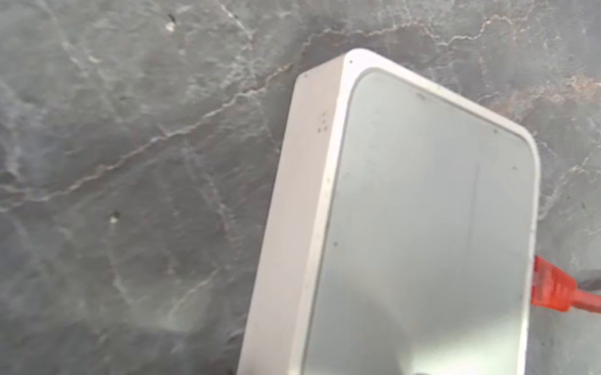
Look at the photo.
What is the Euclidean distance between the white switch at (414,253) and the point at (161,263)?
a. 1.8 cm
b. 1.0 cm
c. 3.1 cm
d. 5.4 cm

d. 5.4 cm

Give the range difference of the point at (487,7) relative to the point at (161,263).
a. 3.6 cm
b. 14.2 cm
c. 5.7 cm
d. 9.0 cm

c. 5.7 cm

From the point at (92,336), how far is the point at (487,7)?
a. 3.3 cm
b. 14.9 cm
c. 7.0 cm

b. 14.9 cm

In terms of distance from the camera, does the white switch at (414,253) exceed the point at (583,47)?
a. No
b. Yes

a. No

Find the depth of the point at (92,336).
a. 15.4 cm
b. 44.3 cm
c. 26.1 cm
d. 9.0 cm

d. 9.0 cm

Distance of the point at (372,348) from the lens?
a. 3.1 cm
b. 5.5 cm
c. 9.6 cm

c. 9.6 cm

